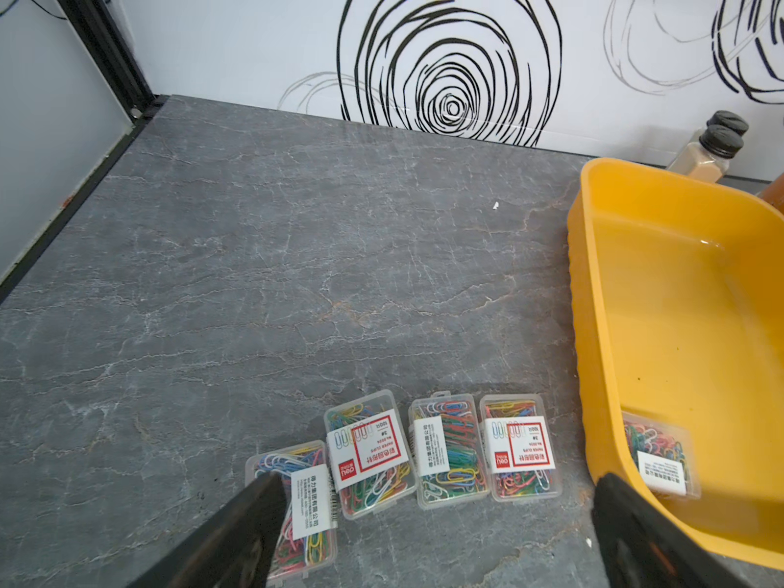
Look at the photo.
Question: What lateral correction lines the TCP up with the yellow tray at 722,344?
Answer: It comes to 11.8 in right.

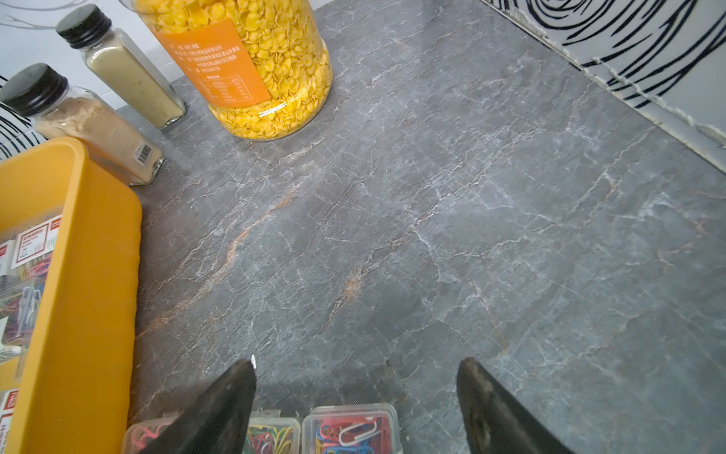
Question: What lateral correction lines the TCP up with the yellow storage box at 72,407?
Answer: It comes to 6.2 in left.

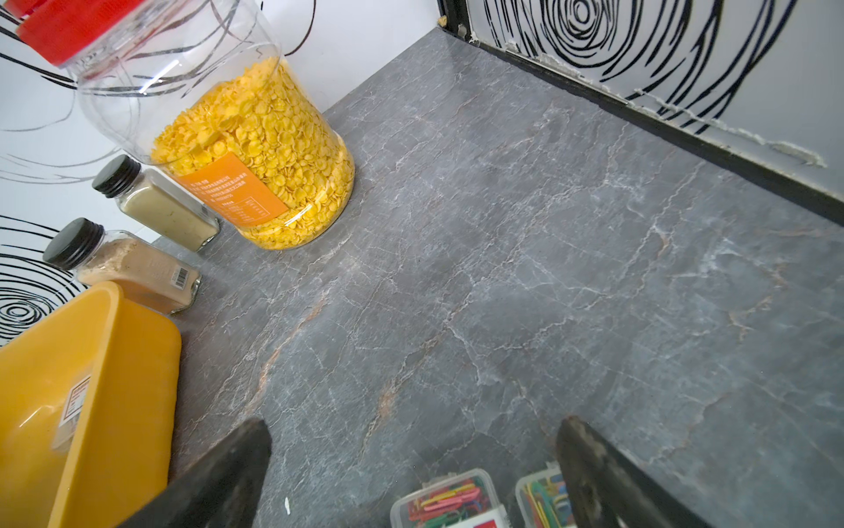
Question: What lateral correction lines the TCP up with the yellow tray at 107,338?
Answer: It comes to 8.9 in left.

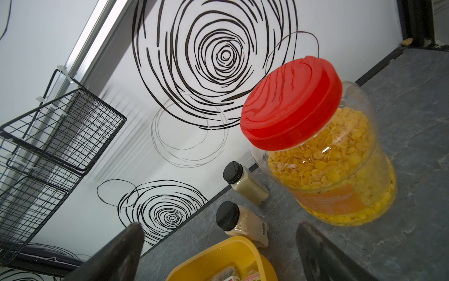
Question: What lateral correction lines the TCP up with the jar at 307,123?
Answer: It comes to 2.9 in right.

